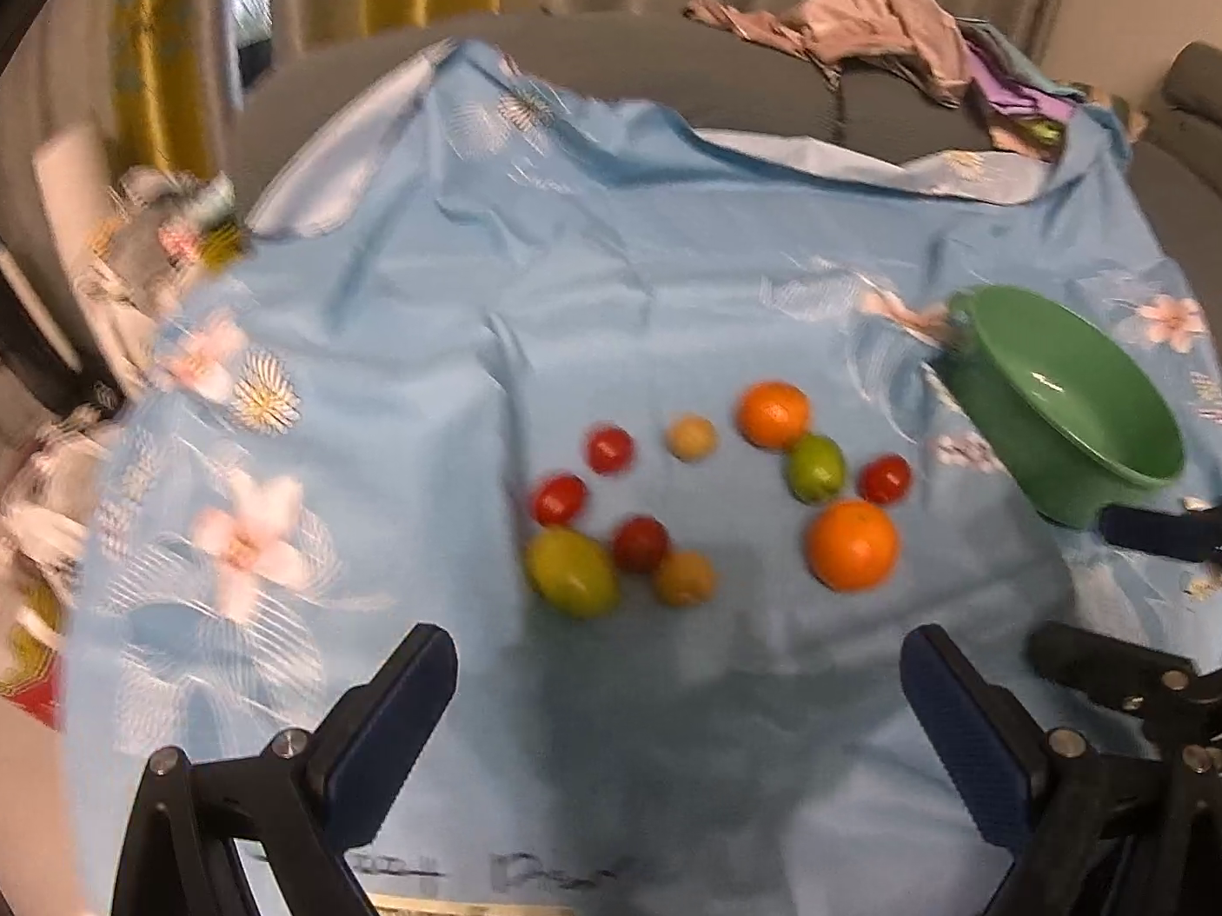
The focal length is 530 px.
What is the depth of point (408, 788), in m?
0.166
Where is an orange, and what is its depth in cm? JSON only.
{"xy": [849, 542], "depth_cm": 23.5}
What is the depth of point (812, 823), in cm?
17.5
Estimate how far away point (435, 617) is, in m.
0.217
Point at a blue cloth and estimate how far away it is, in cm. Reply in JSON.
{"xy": [492, 264], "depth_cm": 38.9}
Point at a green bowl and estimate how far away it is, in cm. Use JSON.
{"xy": [1066, 409], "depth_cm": 37.3}
